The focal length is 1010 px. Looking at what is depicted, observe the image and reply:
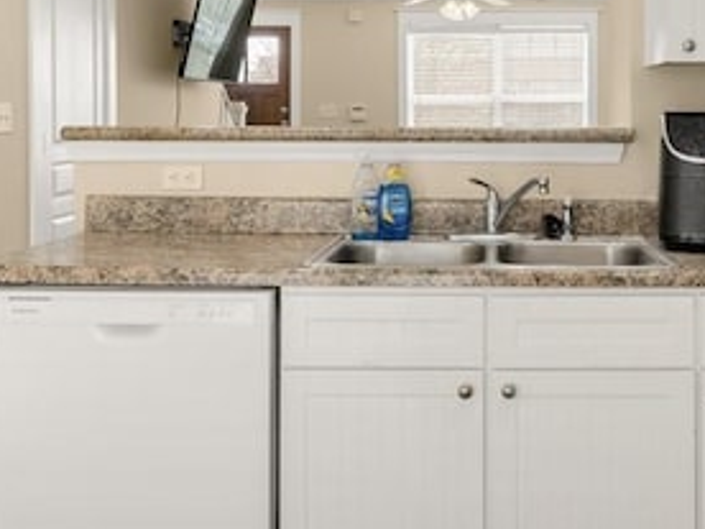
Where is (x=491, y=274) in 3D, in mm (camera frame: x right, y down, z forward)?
(288, 20, 2073)

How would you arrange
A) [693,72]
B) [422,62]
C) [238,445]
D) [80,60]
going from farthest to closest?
[422,62] → [80,60] → [693,72] → [238,445]

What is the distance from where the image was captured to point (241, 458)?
2.16m

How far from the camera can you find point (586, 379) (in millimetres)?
2089

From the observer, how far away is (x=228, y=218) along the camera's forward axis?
2.82m

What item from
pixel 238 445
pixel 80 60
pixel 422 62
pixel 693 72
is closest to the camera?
pixel 238 445

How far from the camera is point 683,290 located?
2.05 metres

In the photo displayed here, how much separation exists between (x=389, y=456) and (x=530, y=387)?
1.07 feet

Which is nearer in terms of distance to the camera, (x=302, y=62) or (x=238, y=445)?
(x=238, y=445)

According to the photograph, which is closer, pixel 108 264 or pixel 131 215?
pixel 108 264

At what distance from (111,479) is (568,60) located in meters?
6.90

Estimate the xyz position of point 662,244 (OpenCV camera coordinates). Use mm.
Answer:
(770, -50, 2460)

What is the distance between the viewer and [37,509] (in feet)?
7.32

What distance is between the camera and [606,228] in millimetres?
2685

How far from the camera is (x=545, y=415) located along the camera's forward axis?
2.11m

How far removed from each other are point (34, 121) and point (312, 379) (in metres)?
2.90

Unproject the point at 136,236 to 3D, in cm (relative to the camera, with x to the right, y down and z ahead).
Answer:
(-56, -8, 273)

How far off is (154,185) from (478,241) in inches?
36.2

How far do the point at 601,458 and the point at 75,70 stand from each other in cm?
370

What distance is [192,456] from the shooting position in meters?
2.17

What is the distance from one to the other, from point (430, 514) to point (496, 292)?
486mm

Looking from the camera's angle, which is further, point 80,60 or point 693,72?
point 80,60

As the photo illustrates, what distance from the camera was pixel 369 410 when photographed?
2.14 metres
